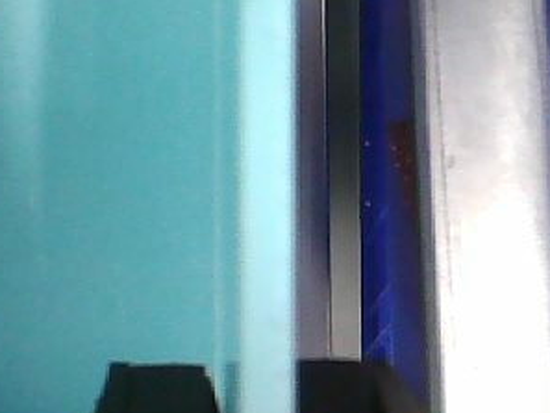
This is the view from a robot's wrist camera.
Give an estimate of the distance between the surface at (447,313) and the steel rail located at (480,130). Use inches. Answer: 1.9
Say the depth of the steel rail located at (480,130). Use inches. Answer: 9.4
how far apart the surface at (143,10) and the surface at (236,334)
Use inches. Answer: 5.7
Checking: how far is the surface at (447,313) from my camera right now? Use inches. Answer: 8.9
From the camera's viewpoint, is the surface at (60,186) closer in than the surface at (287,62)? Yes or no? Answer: No.
